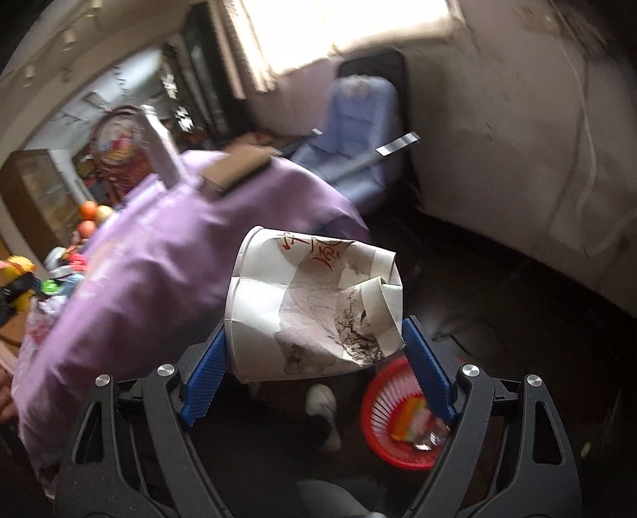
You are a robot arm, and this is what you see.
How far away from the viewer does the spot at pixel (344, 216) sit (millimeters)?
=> about 247 mm
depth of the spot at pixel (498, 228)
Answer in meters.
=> about 0.783 m
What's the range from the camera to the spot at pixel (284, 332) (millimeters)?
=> about 98 mm
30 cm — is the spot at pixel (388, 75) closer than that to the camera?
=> nope
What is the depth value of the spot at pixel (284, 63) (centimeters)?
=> about 110.3 cm
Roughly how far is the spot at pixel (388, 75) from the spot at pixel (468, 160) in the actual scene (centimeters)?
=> about 42.8 cm
